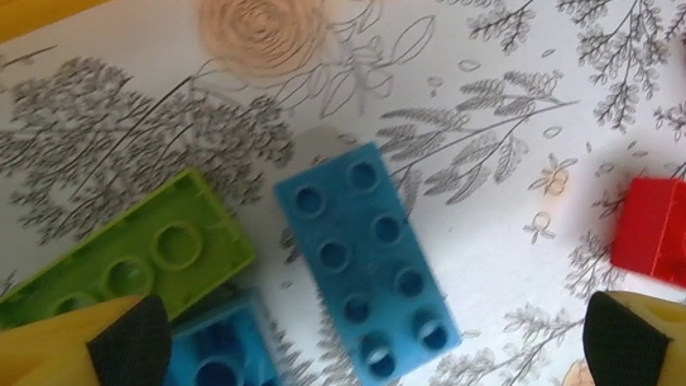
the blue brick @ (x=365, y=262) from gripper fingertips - 4.2 cm.
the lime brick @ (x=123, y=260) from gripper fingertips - 7.9 cm.
